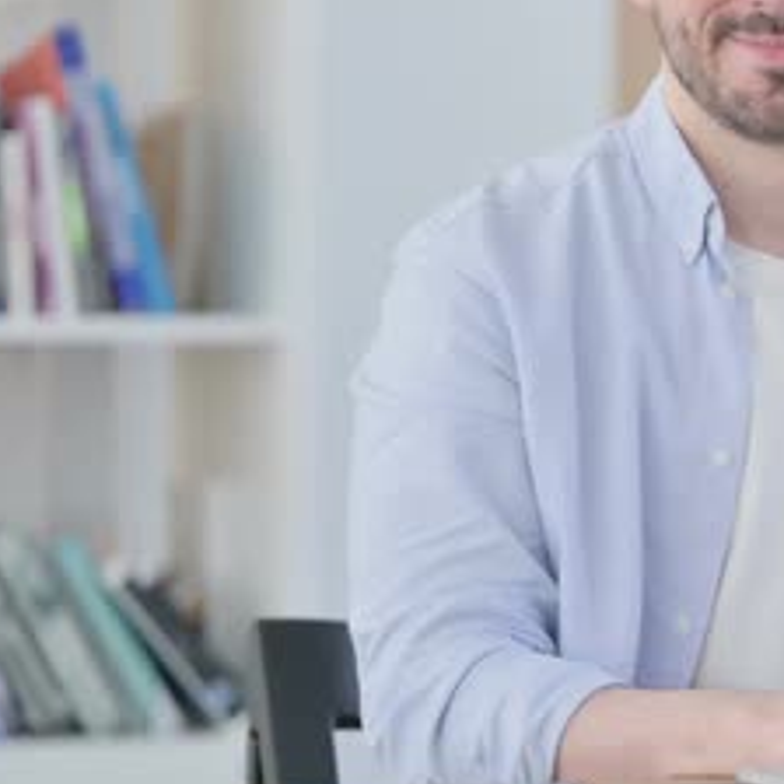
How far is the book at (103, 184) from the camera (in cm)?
478.1
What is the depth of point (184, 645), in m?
4.820
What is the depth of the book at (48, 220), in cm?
472.8
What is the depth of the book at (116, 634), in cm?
479.3
